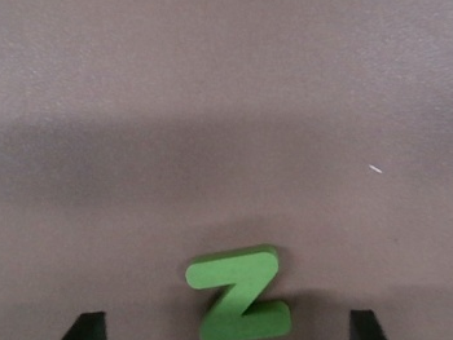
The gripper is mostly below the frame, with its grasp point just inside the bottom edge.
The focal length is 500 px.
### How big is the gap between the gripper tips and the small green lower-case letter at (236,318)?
0.7 centimetres, roughly.

